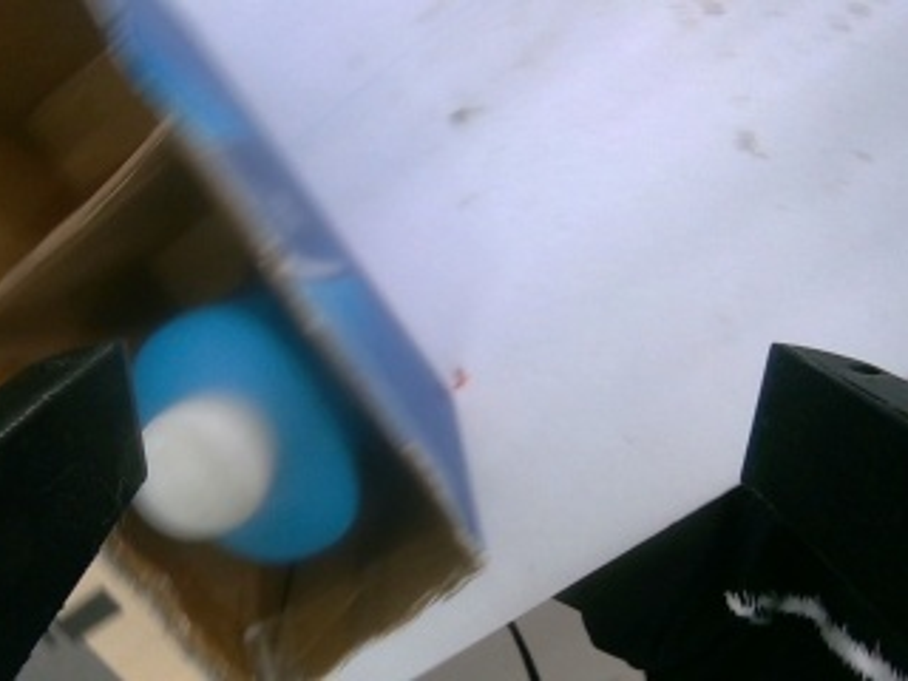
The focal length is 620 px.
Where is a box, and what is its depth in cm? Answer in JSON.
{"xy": [32, 214], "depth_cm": 26.5}
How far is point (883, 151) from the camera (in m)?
0.306
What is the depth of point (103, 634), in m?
0.413
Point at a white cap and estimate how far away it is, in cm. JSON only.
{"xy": [205, 441], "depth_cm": 14.5}
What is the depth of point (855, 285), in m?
0.321
